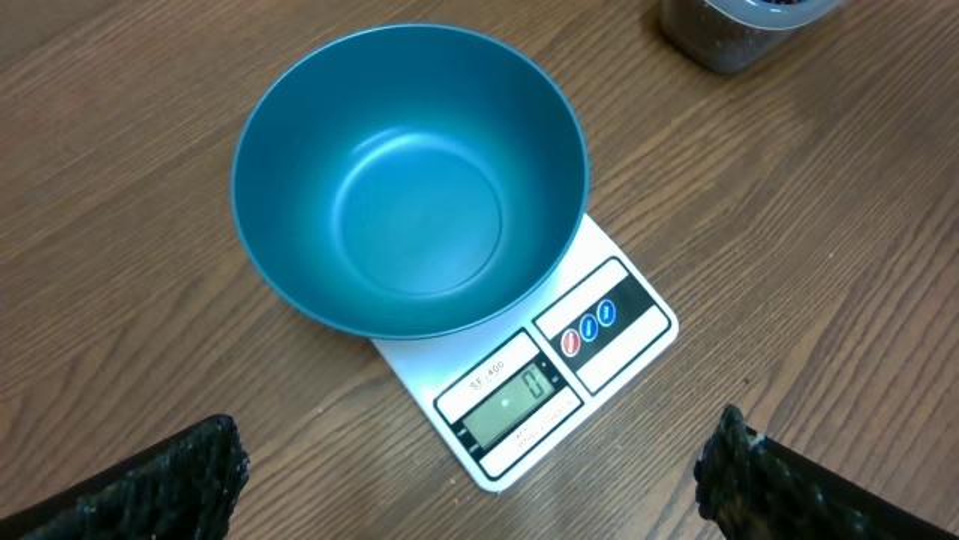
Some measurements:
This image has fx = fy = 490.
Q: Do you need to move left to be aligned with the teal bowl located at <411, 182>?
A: Yes.
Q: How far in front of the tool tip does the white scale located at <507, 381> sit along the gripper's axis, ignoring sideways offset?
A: 14.9 centimeters from the fingertips.
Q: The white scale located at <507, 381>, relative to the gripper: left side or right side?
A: That's right.
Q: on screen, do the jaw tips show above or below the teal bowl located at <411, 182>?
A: In the photo, the jaw tips are below the teal bowl located at <411, 182>.
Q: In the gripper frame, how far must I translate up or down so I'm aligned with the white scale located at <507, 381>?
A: Move the gripper 10.5 centimeters down.
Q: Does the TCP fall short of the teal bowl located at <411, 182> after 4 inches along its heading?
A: Yes.
